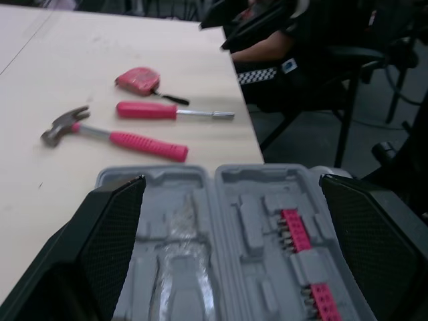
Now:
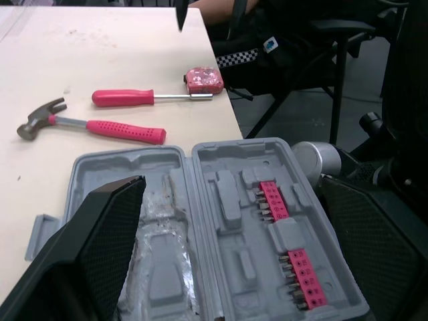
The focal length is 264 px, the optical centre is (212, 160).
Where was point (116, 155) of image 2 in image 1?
[140, 170]
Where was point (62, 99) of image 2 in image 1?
[86, 107]
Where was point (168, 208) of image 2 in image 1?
[190, 230]
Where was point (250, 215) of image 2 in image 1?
[271, 243]
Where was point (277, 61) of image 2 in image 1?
[294, 81]
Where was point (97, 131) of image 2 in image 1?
[120, 143]
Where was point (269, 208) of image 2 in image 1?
[291, 237]
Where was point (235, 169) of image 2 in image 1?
[257, 194]
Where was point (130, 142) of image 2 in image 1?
[152, 157]
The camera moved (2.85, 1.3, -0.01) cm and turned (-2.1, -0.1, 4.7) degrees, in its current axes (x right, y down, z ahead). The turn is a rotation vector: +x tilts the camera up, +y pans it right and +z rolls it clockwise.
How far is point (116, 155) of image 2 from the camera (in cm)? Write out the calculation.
Same point in image 1: (140, 170)
Lens distortion: small
Without the rotation = (140, 170) rotated by (2.1, 0.1, -4.7) degrees = (141, 166)
Disparity in x = 141 - 116 = 25 px
Pixels from centre = 141 - 212 = -71 px
Depth = (focal length * move right - pixels from centre * move ahead) / disparity = (264 * 2.85 - (-71) * (-0.01)) / 25 = (752.4 - 0.71) / 25 = 751.69 / 25 = 30.1 cm
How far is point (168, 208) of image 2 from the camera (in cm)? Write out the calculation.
Same point in image 1: (190, 230)
Lens distortion: small
Without the rotation = (190, 230) rotated by (2.1, 0.1, -4.7) degrees = (196, 221)
Disparity in x = 196 - 168 = 28 px
Pixels from centre = 196 - 212 = -16 px
Depth = (focal length * move right - pixels from centre * move ahead) / disparity = (264 * 2.85 - (-16) * (-0.01)) / 28 = (752.4 - 0.16) / 28 = 752.24 / 28 = 26.9 cm
